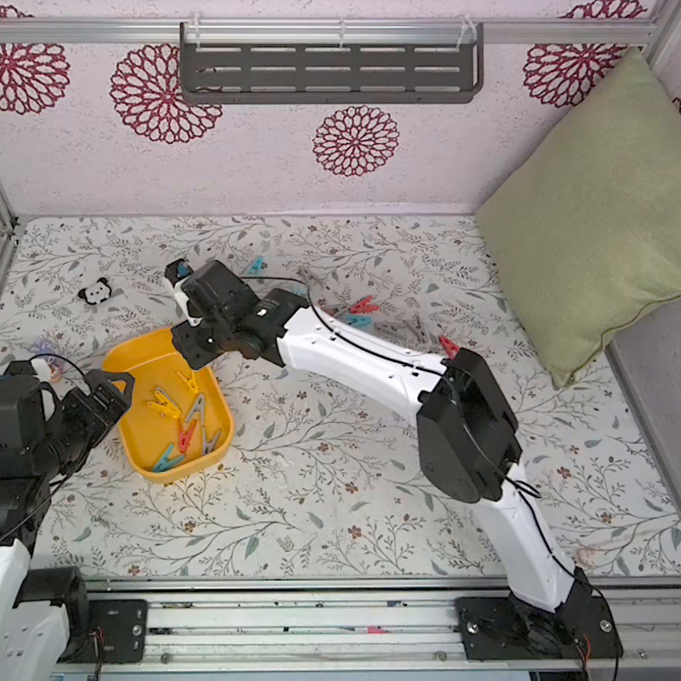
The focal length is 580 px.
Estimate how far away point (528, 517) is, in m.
0.601
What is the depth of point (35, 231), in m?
1.224
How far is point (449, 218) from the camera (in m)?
1.252
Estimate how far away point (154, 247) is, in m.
1.199
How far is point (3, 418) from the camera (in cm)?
57.5
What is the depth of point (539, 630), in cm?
65.2
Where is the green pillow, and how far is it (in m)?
(629, 204), 0.865 m
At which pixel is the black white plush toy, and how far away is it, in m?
(94, 293), 1.090 m
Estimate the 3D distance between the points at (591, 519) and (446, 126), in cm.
71.4
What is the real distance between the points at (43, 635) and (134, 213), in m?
0.837
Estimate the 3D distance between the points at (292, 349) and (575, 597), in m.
0.424
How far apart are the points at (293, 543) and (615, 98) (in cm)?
86.5
